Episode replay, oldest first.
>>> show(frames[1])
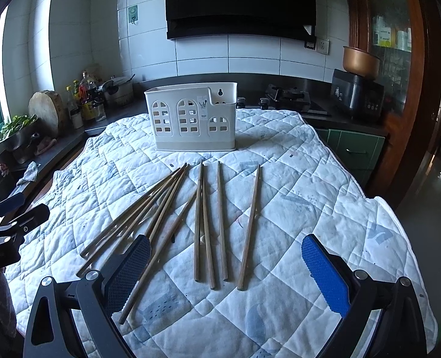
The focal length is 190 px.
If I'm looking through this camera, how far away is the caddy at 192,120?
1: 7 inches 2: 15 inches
2: 15 inches

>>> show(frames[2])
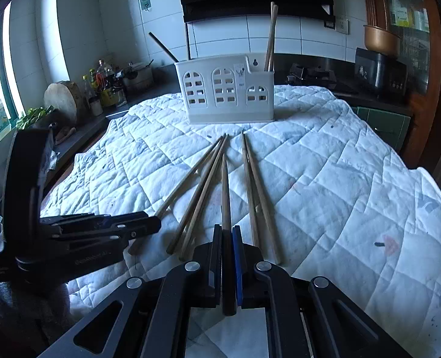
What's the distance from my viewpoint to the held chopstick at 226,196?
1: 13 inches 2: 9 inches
2: 9 inches

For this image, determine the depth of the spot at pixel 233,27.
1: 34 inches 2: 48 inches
1: 34 inches

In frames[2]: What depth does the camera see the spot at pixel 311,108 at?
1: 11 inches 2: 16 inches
2: 16 inches

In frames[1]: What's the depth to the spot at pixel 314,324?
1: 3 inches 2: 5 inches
2: 5 inches

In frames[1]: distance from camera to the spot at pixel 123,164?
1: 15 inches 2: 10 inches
1: 15 inches

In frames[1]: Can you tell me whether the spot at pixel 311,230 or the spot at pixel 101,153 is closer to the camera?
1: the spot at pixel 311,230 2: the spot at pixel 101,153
1: the spot at pixel 311,230

